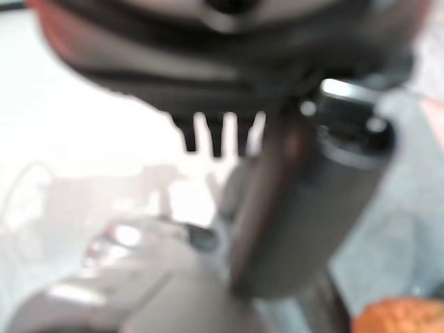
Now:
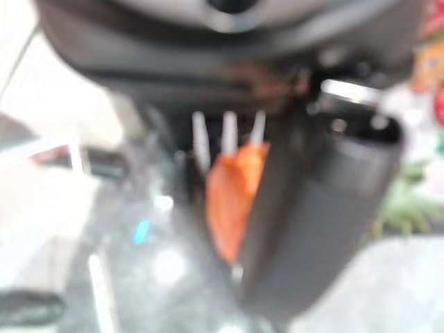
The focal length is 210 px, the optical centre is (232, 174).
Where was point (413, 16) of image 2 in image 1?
on the gripper
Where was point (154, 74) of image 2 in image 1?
on the gripper
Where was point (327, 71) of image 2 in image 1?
on the gripper
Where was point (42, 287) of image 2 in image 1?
out of view
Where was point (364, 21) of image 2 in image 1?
on the gripper
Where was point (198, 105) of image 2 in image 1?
on the gripper
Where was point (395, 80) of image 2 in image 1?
on the gripper
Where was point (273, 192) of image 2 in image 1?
on the gripper
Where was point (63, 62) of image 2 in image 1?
on the gripper
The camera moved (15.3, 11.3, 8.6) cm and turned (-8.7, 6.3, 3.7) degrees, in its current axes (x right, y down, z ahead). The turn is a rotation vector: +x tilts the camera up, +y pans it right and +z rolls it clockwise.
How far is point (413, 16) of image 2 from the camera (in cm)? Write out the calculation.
Same point in image 1: it moves with the camera, so can't triangulate
Depth by eye ≈ 4.0 cm
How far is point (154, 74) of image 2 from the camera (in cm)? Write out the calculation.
Same point in image 1: it moves with the camera, so can't triangulate
Depth by eye ≈ 4.9 cm
